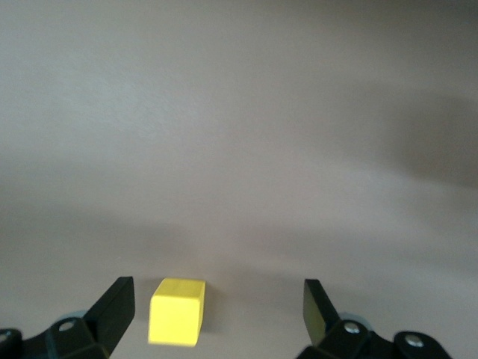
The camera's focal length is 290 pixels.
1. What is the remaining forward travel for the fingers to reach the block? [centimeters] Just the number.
12.0
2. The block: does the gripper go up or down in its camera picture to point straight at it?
down
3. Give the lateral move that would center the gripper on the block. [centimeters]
left: 5.3
